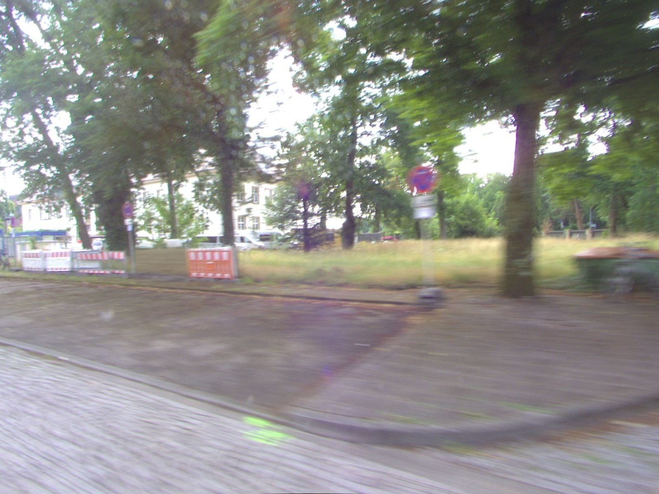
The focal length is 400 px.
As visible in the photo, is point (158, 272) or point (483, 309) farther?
point (158, 272)

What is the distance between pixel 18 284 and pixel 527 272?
17.7m

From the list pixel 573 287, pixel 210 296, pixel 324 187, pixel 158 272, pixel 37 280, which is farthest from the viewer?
pixel 324 187

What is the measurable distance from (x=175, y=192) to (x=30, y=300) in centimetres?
2234

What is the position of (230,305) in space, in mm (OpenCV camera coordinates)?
(-2379, 1338, 9545)

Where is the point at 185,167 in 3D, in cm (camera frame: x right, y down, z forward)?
(-1005, -533, 2791)

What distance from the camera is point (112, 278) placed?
51.9 ft

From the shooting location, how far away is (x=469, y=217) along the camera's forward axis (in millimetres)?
52823

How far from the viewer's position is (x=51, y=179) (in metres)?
19.4

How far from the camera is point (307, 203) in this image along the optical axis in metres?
35.2

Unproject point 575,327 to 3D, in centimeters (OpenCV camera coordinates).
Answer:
(362, 115, 612)

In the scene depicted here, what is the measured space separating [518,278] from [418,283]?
2.88 m

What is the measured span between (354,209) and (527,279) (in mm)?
27462

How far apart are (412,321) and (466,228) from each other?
47873 mm

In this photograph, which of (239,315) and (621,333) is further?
(239,315)

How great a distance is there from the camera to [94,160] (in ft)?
61.3

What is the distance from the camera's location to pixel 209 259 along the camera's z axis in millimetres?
13638

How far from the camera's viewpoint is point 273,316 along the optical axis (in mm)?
8003

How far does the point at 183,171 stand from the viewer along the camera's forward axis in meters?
29.7

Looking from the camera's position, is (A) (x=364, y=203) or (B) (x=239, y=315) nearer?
(B) (x=239, y=315)

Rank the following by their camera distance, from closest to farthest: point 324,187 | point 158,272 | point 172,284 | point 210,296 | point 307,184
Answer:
point 210,296 < point 172,284 < point 158,272 < point 307,184 < point 324,187

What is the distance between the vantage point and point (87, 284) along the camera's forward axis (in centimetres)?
1471

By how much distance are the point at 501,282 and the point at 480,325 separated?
4416 millimetres
